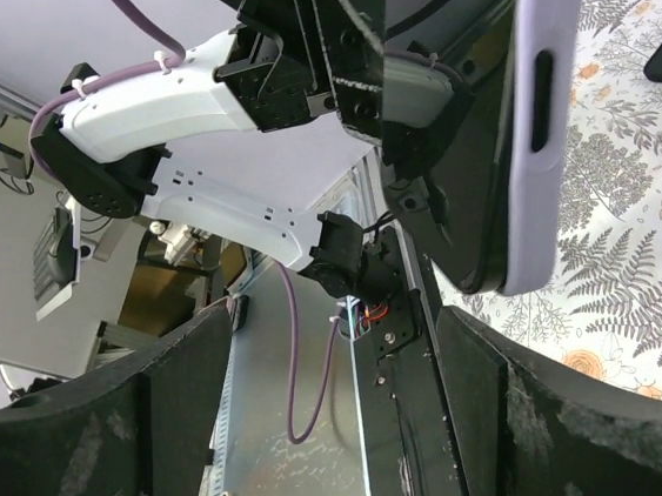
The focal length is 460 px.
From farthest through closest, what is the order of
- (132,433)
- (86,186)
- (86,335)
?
1. (86,335)
2. (86,186)
3. (132,433)

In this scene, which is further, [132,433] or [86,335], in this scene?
[86,335]

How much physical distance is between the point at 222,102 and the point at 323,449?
46.8cm

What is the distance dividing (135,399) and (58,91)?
2.667ft

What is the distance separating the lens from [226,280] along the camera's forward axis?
106.5cm

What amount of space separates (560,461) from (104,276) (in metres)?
2.653

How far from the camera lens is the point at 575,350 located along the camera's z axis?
1.336 feet

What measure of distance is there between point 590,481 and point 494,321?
454mm

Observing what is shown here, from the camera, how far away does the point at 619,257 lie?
41.2 cm

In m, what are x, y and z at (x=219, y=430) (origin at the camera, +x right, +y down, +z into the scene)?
(-0.208, 0.341, 0.850)

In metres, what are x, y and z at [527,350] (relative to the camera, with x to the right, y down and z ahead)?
(0.043, 0.023, 0.100)

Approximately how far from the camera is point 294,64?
292 mm

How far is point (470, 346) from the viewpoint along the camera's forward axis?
110 mm

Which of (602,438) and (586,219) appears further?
(586,219)

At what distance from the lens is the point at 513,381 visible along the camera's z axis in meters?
0.084

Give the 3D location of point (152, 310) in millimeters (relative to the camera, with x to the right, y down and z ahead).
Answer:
(-1320, 466, 3399)

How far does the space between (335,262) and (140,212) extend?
0.726ft

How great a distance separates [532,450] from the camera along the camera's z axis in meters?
0.075

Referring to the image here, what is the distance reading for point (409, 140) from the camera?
0.438 ft

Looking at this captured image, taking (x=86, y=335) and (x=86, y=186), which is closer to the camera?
(x=86, y=186)

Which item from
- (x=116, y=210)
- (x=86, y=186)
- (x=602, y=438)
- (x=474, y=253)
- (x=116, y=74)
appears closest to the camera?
(x=602, y=438)

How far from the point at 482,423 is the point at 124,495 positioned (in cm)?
7.3

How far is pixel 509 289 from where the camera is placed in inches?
4.46
